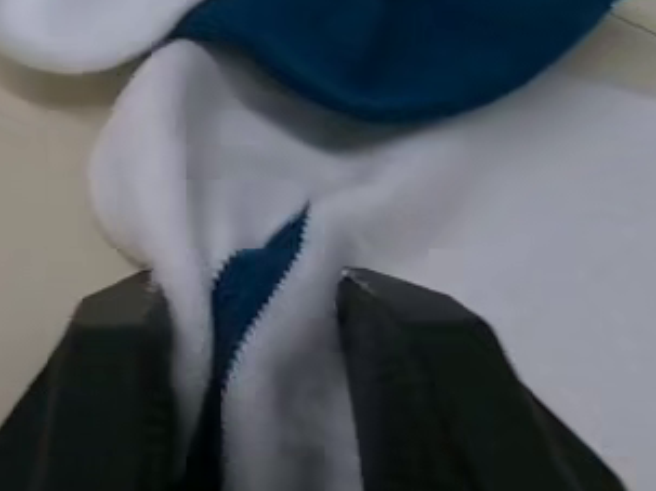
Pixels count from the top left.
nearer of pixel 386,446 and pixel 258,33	pixel 386,446
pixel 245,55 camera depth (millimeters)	117
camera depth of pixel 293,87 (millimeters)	116
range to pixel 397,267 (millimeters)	112
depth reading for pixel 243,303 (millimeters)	96
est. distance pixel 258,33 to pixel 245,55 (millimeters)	3
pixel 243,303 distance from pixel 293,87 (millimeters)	35
